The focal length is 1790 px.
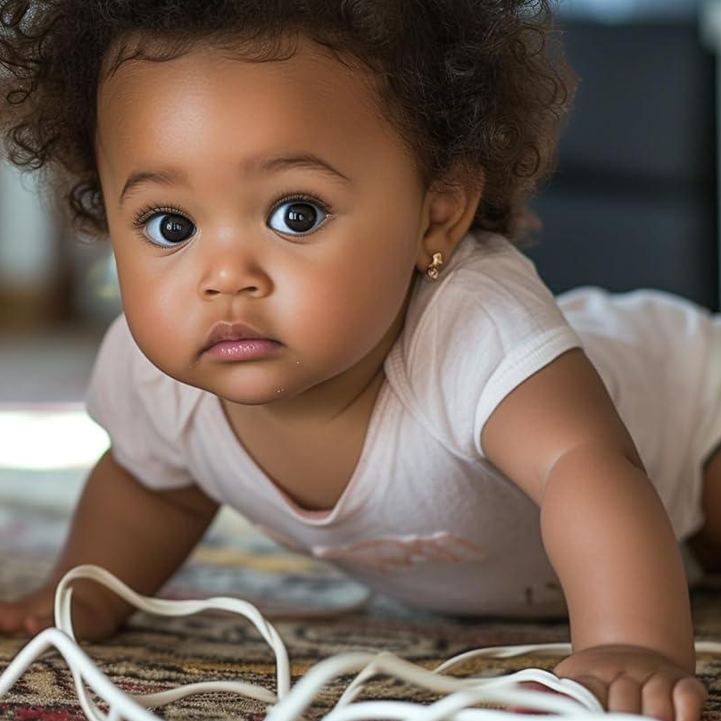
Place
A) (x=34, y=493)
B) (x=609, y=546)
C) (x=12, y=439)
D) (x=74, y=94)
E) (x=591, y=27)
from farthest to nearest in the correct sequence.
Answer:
1. (x=591, y=27)
2. (x=12, y=439)
3. (x=34, y=493)
4. (x=74, y=94)
5. (x=609, y=546)

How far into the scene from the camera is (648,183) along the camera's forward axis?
2155 millimetres

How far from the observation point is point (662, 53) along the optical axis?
7.04 ft

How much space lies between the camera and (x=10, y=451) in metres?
1.52

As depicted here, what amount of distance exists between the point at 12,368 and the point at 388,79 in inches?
62.8

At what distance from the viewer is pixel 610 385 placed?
88 cm

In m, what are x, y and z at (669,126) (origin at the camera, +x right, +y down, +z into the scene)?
(0.37, -0.28, 2.14)

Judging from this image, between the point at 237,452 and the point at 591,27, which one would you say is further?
the point at 591,27

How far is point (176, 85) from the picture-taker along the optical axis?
69 cm

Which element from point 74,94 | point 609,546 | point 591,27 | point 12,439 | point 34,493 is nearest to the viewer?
point 609,546

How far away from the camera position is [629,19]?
84.8 inches

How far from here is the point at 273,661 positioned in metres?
0.74

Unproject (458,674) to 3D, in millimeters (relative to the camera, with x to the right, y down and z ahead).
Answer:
(38, 123, 712)

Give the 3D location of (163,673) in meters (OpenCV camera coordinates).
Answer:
(-0.08, 0.12, 0.70)

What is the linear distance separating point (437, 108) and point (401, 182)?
4cm

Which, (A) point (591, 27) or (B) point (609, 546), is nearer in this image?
(B) point (609, 546)

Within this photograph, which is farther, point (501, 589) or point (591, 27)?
point (591, 27)

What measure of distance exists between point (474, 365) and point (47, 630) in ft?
0.70

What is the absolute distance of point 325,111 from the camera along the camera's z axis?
691 mm

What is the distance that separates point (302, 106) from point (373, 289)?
0.08 metres

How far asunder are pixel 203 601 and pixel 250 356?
0.11 meters

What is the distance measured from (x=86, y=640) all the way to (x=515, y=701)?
0.31 meters

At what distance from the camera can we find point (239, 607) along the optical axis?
2.28 feet
